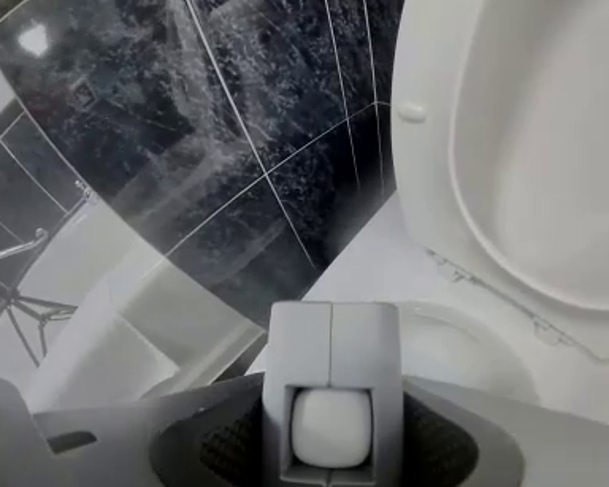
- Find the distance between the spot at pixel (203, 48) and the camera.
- approximately 267 mm
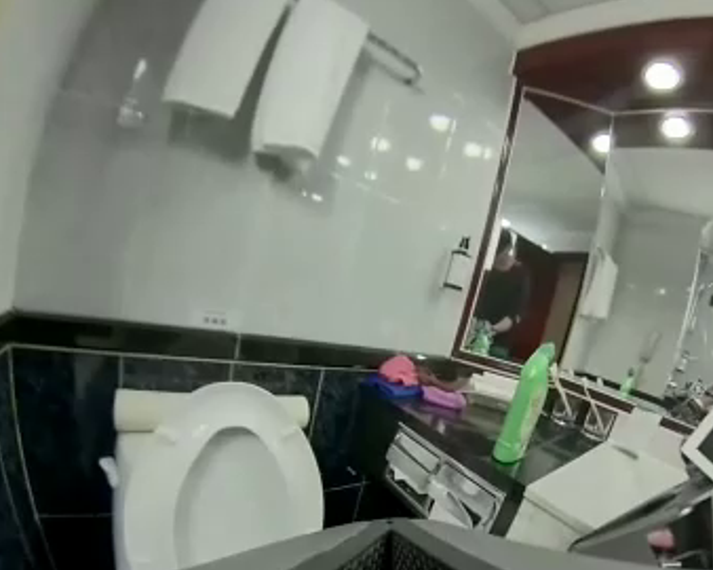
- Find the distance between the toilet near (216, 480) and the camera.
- approximately 460 mm
